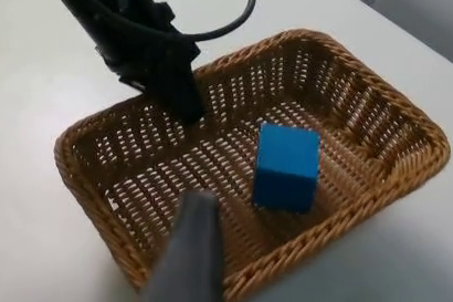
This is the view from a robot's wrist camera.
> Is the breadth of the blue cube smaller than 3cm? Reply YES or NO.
NO.
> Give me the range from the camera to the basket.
64.8cm.
